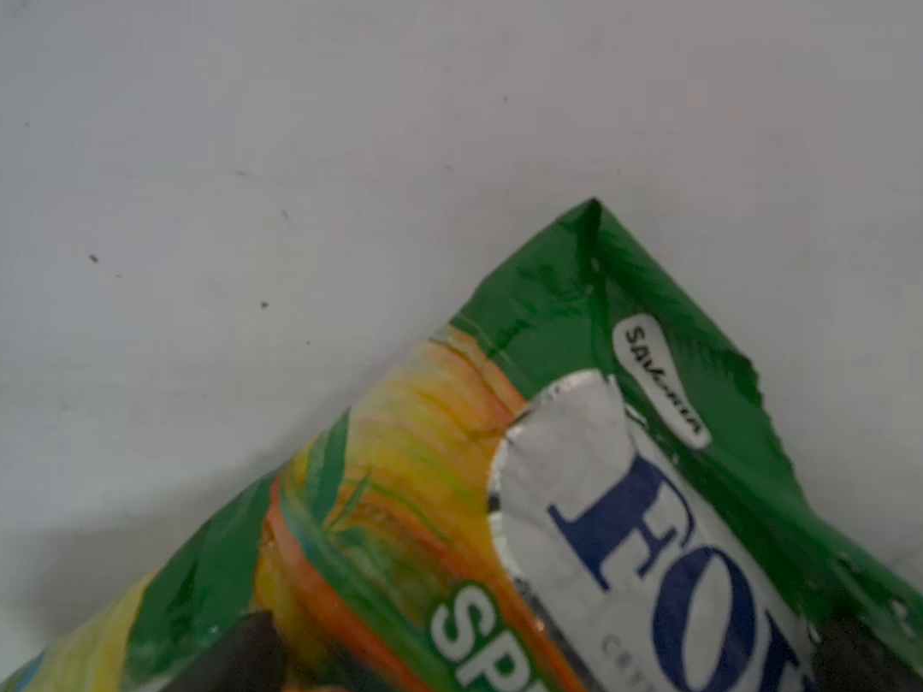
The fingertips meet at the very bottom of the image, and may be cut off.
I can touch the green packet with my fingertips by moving 1 mm left, 27 mm up and 8 mm back.
